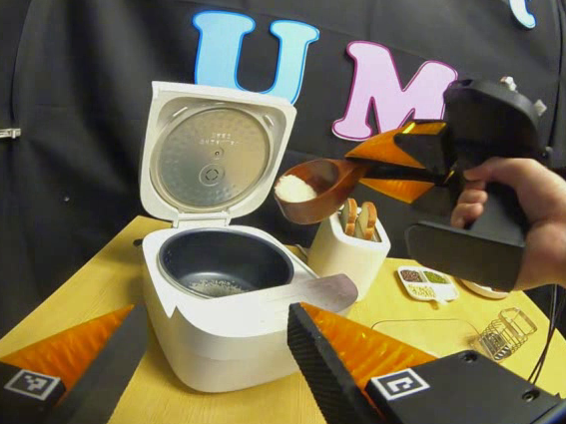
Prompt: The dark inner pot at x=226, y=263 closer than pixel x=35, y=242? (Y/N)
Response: Y

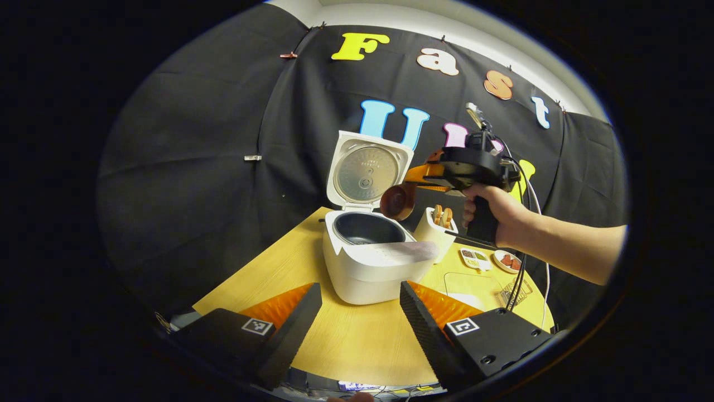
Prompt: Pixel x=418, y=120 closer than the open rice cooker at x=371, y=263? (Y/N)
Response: N

